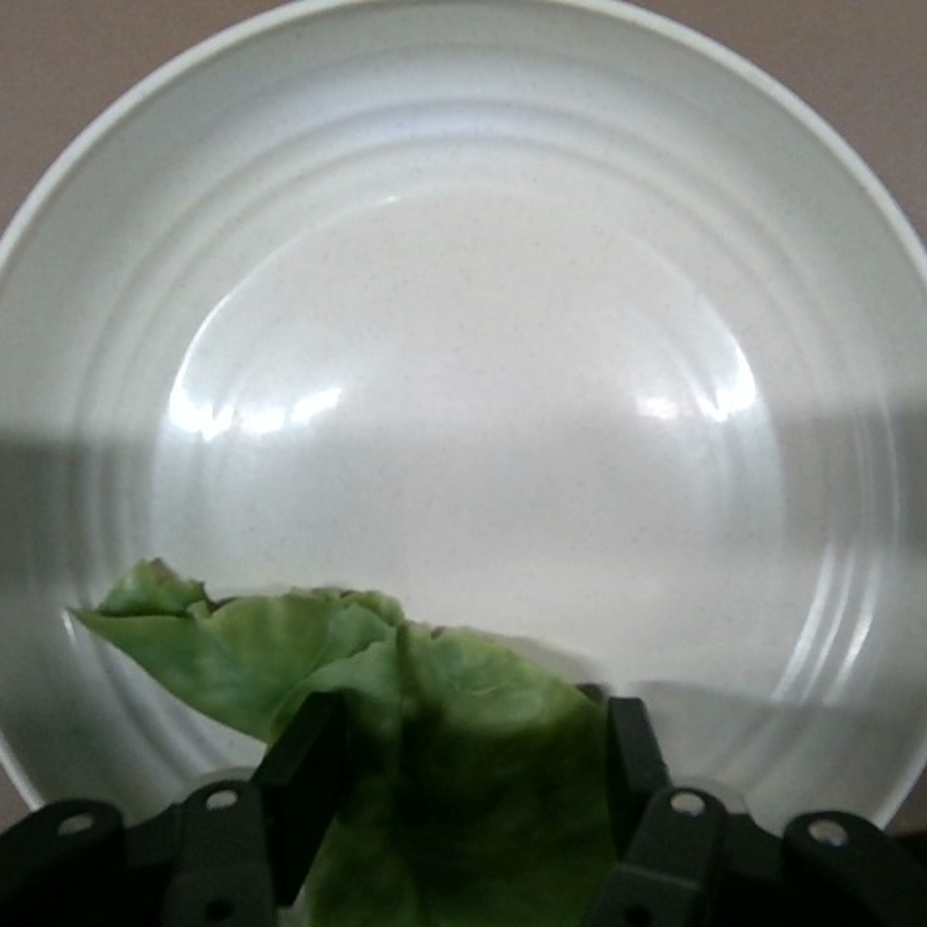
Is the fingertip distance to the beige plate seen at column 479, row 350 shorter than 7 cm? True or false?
False

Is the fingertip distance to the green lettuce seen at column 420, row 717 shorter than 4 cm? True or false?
True

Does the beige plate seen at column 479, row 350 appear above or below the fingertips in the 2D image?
Above

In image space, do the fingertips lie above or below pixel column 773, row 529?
Below

